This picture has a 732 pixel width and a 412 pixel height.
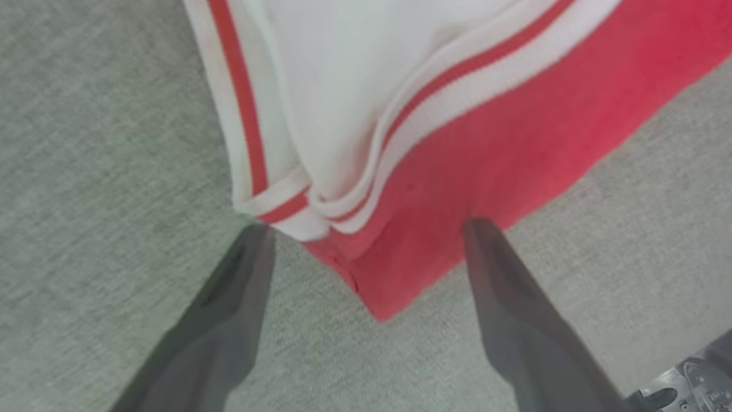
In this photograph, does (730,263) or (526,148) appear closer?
(526,148)

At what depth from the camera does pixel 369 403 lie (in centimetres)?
14.8

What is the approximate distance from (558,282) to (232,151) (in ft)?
0.331

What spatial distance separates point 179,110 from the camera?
4.19 inches

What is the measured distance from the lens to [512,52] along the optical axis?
0.105 m

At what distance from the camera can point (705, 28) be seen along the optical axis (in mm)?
111

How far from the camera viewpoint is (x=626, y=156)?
0.127 m

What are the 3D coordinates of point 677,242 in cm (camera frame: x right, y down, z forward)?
(9.8, 1.2, 14.4)

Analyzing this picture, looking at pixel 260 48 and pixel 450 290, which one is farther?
pixel 450 290

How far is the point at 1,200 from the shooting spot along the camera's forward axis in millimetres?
110

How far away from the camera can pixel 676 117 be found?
0.408 feet

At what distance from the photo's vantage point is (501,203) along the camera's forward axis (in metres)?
0.125

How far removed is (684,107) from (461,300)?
0.265 ft

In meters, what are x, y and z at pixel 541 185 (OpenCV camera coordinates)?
(0.047, -0.005, 0.125)

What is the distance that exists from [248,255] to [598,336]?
0.406 feet

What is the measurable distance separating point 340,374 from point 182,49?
9.6 centimetres

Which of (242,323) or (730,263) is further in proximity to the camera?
(730,263)

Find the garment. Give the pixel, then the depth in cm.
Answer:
(551, 88), 11.2 cm
